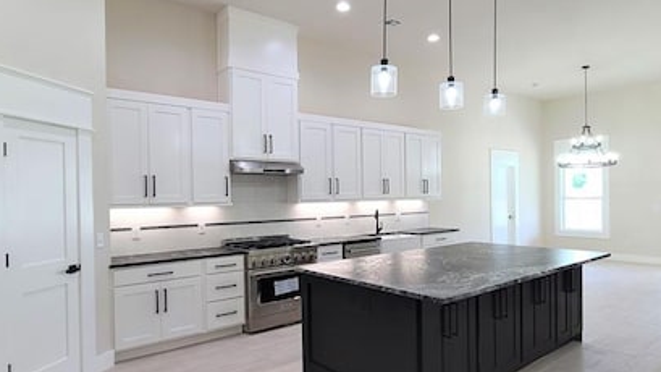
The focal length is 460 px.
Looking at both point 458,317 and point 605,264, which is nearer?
point 458,317

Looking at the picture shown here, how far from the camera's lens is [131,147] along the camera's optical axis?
14.1 feet

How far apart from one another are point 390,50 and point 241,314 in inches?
162

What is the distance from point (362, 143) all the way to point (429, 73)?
223 centimetres

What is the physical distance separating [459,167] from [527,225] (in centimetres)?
254

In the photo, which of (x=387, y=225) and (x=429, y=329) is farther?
(x=387, y=225)

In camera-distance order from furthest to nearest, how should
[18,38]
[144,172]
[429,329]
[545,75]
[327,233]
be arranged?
[545,75] > [327,233] > [144,172] > [18,38] > [429,329]

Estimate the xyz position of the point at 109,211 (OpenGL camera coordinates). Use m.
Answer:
(-1.92, -0.22, -4.05)

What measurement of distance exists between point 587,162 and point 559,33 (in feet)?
9.87

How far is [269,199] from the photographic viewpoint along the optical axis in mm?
5517

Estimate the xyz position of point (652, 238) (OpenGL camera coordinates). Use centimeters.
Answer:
(601, -98, -818)

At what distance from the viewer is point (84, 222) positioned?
12.1ft

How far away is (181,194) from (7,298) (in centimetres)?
177

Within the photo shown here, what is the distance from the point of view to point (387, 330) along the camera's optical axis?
2.87 meters

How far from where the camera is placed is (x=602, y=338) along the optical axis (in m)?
4.22

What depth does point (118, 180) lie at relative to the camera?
166 inches

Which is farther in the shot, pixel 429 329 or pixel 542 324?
pixel 542 324

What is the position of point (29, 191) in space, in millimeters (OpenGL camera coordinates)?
(-2072, -44, -3255)

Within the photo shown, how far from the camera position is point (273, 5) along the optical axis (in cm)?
494

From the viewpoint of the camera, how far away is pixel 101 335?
151 inches

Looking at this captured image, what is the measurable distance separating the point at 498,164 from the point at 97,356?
7413 millimetres

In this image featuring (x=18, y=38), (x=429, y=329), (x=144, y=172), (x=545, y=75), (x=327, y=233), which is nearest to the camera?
(x=429, y=329)

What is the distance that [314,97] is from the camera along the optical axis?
6153 millimetres
